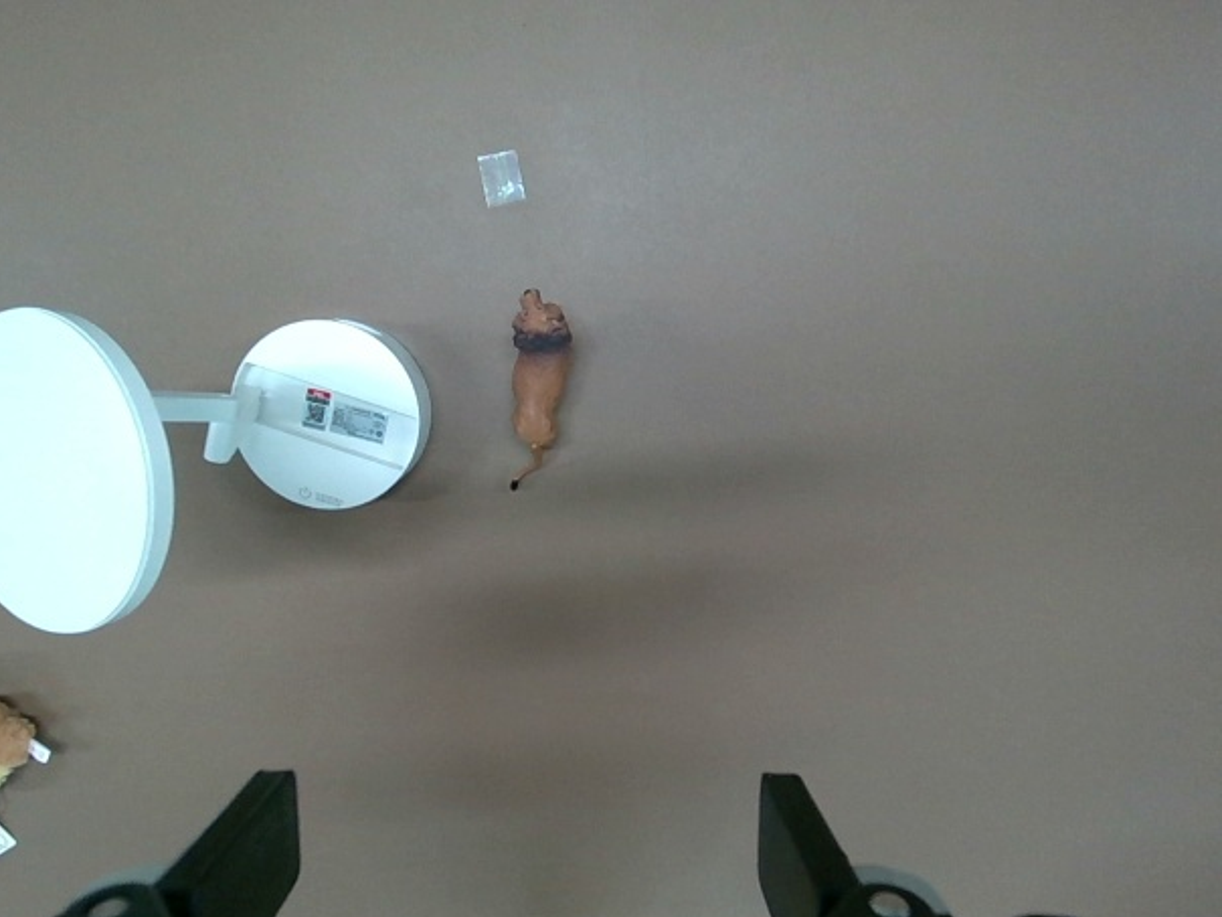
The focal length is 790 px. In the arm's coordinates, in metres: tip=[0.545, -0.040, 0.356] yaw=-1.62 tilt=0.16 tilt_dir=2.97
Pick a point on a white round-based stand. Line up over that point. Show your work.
White round-based stand: at (51, 434)
Where the gripper would land: (575, 452)
Offset right in the picture ~ -0.177 m
Offset up in the picture ~ 0.057 m
Picture right, in the arm's axes = (cos(yaw), sin(yaw)) = (cos(-1.62), sin(-1.62)) = (-0.049, -0.999)
Picture up, in the arm's axes = (-sin(yaw), cos(yaw)) = (0.999, -0.049)
Move = offset right * picture right + offset up * picture up = -0.177 * (-0.049, -0.999) + 0.057 * (0.999, -0.049) = (0.066, 0.174) m
Goal = tip + move = (0.545, -0.040) + (0.066, 0.174) = (0.611, 0.134) m
Length of the move = sqrt(0.066**2 + 0.174**2) = 0.186 m
Lined up to begin with (within 0.02 m)? 0.186 >= 0.02, so no
